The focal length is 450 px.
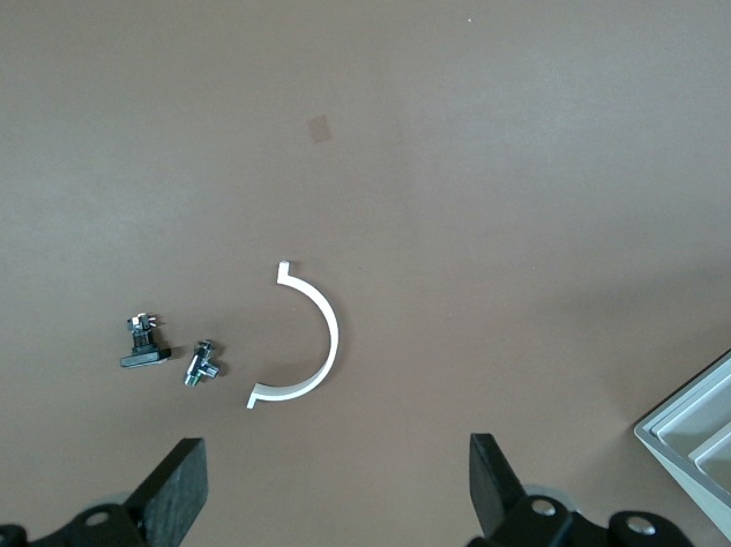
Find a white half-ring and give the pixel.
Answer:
(334, 334)

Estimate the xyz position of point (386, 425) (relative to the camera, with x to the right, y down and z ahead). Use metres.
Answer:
(0.028, 0.201, 0.589)

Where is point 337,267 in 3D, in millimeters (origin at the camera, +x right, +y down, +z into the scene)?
(-34, -8, 557)

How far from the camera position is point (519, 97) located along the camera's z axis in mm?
525

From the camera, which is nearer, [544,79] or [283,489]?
[544,79]

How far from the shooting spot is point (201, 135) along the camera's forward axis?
53.2 centimetres

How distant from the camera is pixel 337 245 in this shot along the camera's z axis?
1.813 feet

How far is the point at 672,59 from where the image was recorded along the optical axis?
20.35 inches

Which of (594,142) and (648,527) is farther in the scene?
(594,142)

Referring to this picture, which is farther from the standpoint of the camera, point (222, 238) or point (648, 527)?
point (222, 238)

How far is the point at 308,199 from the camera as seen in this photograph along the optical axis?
54.3cm

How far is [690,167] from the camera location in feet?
1.76

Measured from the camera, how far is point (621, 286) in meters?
0.56

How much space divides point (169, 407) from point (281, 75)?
0.44 meters

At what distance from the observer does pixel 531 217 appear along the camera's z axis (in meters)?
0.55

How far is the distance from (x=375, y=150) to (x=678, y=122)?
363 millimetres

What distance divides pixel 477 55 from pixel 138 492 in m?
0.54

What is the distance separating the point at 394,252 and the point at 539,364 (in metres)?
0.24
